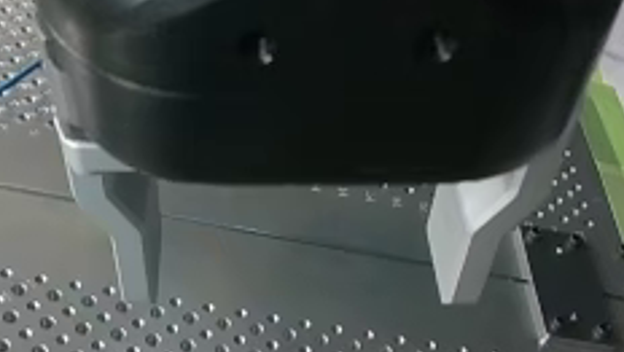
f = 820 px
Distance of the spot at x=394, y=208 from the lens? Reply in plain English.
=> Somewhere near 23.2 inches.
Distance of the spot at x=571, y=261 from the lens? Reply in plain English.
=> Somewhere near 23.3 inches.
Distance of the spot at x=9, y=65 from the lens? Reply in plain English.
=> Somewhere near 23.3 inches.
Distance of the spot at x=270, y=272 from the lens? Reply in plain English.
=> Somewhere near 20.2 inches.
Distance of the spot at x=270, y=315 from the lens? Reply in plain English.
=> Somewhere near 19.2 inches.
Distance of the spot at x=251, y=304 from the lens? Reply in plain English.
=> Somewhere near 19.3 inches.
